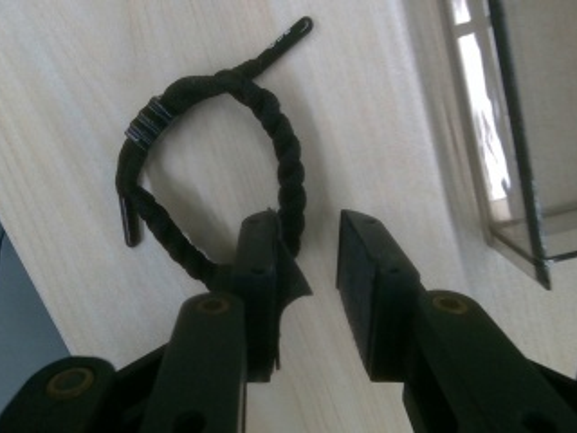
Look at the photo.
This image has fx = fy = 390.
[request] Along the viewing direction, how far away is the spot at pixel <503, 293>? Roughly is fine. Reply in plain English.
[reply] The distance between the lens and the spot at pixel <503, 293> is 0.13 m.
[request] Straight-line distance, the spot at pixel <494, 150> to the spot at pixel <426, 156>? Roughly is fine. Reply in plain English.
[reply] The Euclidean distance from the spot at pixel <494, 150> to the spot at pixel <426, 156> measures 0.02 m.
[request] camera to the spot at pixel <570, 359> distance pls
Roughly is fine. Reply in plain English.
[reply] Seen from the camera, the spot at pixel <570, 359> lies at a depth of 0.14 m.
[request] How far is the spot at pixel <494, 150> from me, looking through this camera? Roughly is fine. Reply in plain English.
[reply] The image puts the spot at pixel <494, 150> at a depth of 0.12 m.
